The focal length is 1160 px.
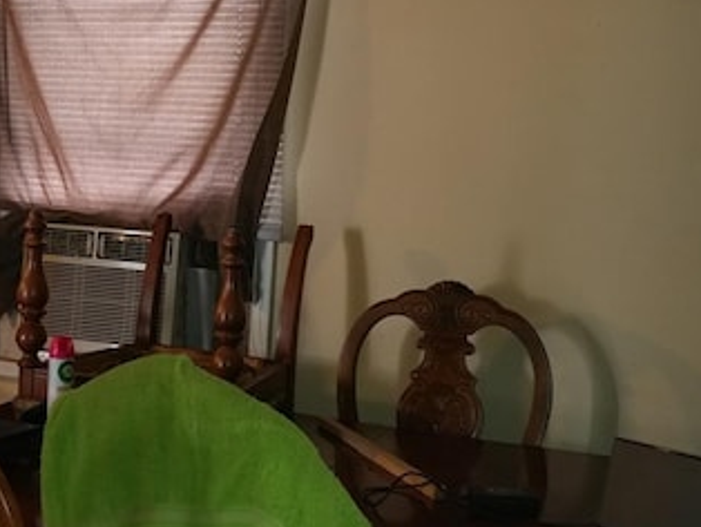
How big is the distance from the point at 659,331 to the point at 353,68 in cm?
96

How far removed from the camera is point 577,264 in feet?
9.03

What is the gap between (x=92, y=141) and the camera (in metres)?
3.10

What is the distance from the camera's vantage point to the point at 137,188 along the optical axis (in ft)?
10.0

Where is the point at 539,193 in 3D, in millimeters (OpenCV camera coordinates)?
(437, -165, 2778)

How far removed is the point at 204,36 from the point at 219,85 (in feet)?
0.44

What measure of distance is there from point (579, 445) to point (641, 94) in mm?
810

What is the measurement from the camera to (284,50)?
9.51 feet

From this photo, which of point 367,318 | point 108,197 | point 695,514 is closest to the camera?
point 695,514

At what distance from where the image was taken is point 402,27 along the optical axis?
9.42 ft

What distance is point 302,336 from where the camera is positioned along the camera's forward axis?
299 cm

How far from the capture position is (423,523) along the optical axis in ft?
6.20

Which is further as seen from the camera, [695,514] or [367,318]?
[367,318]

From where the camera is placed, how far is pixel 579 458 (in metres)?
2.46

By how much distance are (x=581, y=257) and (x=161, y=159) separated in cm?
110

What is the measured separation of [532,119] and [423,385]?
680mm

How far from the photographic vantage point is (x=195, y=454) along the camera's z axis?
131 cm

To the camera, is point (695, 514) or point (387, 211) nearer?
point (695, 514)

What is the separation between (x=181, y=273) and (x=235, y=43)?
2.05 ft

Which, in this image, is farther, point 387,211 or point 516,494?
point 387,211

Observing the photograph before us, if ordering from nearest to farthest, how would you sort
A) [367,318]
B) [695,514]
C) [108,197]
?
[695,514], [367,318], [108,197]

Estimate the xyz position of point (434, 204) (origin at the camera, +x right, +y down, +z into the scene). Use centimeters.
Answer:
(20, -14, 287)

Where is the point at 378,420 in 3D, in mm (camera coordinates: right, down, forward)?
(68, 397, 2950)
